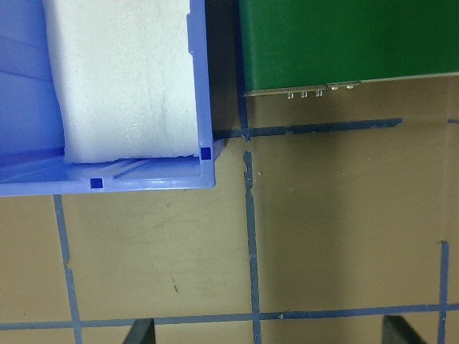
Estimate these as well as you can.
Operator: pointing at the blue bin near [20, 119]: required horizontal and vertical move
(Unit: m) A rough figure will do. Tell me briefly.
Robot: Shift 0.22 m left and 0.11 m up.
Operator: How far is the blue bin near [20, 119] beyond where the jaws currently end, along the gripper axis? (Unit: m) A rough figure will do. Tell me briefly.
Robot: 0.21 m ahead.
